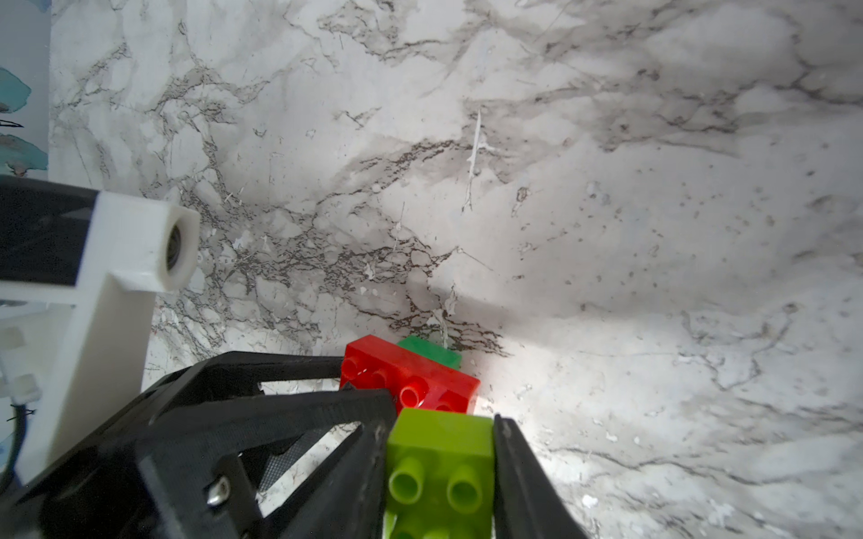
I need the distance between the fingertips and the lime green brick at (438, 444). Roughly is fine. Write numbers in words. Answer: Two centimetres
